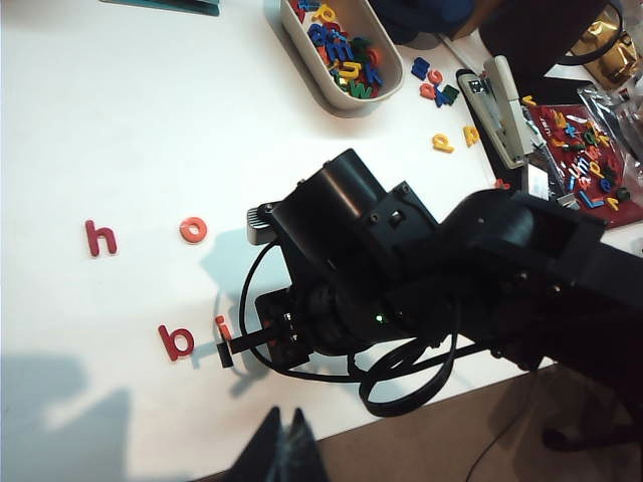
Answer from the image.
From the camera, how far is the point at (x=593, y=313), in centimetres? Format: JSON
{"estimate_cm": 16.6}
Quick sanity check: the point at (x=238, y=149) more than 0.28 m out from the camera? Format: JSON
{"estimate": true}
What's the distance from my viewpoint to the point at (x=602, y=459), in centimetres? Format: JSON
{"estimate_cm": 152.6}
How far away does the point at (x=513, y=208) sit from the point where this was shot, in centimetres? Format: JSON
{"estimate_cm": 20.3}
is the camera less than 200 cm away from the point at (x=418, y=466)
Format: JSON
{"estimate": true}
